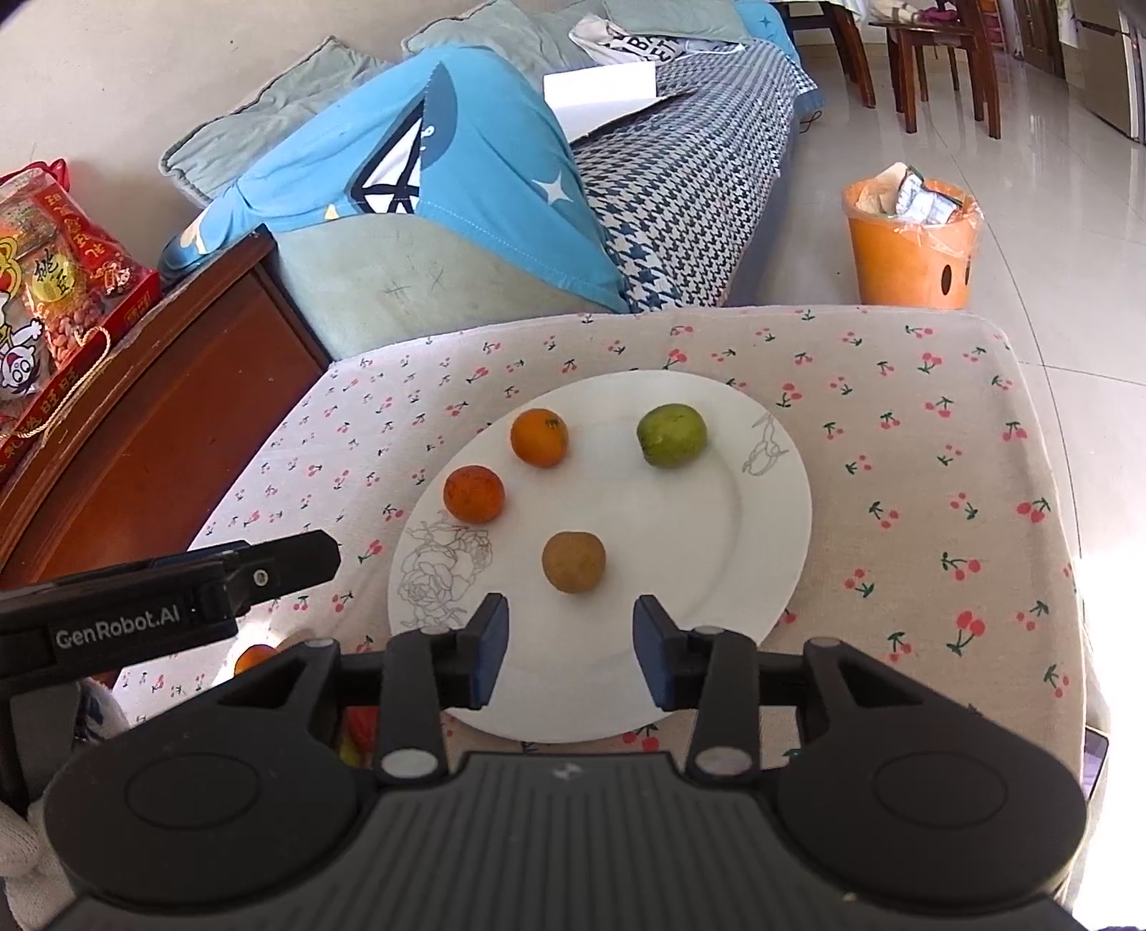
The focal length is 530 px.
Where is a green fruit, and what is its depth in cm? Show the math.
Location: (674, 435)
Endpoints: (641, 446), (705, 424)
Apparent span = sqrt((705 - 641)^2 + (446 - 424)^2) = 68 px
Physical span: about 3.1 cm
Distance = focal length * physical span / apparent span = 530 * 3.1 / 68 = 24.2 cm
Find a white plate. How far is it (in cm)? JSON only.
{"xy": [714, 535], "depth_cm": 22.0}
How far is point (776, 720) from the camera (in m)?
0.16
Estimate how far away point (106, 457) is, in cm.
32.4
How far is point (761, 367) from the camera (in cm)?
28.4
